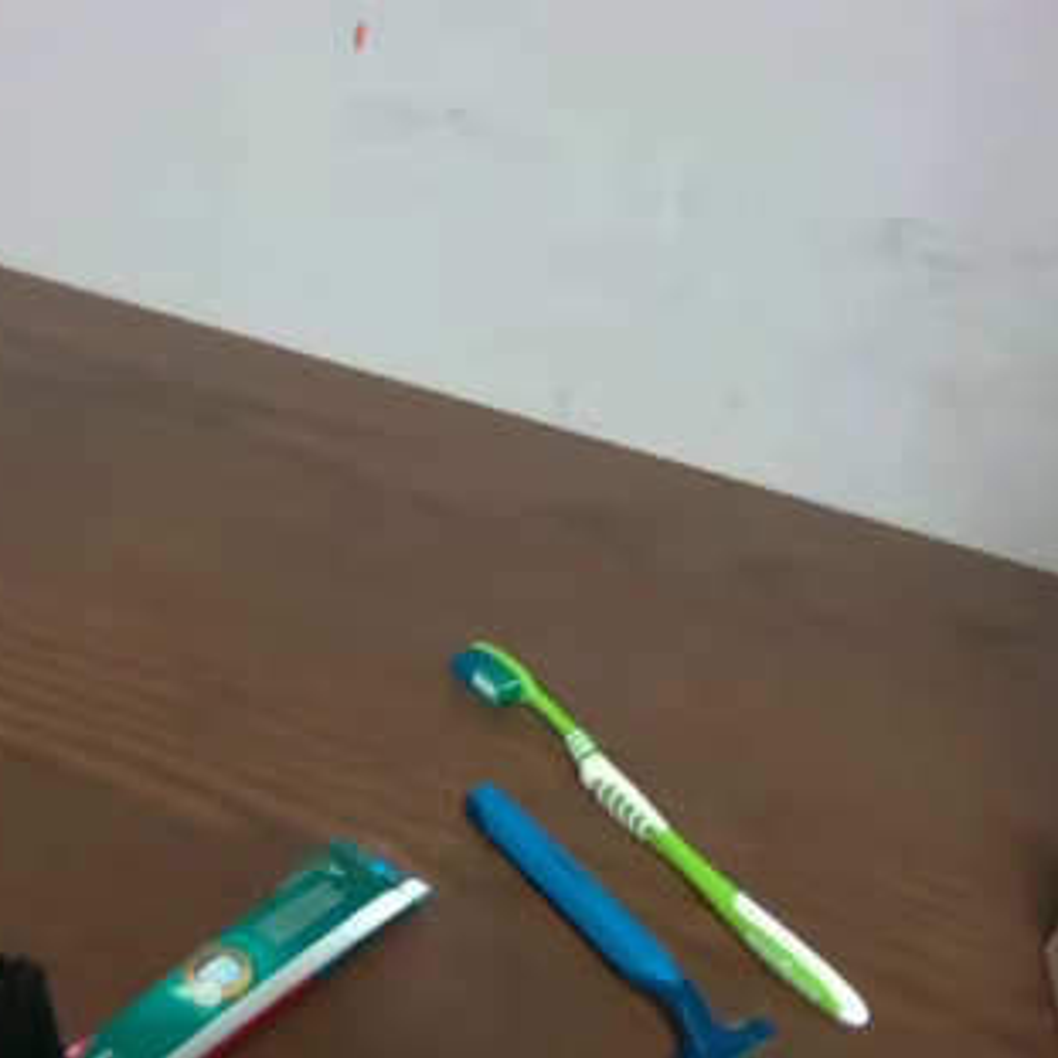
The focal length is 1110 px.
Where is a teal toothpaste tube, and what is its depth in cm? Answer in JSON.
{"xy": [348, 896], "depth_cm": 29.6}
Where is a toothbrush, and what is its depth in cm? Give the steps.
Position in the image: (491, 675)
Edge pixels: (468, 651), (865, 1018)
Span in pixels = √((865 − 468)² + (1018 − 651)²) = 541 px
Real span ≈ 18.1 cm
Distance = focal length × real span ÷ span in pixels = 1110 × 18.1 ÷ 541 = 37.1 cm
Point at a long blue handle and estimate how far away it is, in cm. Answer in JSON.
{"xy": [627, 947], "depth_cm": 30.0}
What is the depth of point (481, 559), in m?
0.484
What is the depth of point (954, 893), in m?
0.375
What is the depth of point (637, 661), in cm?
44.7
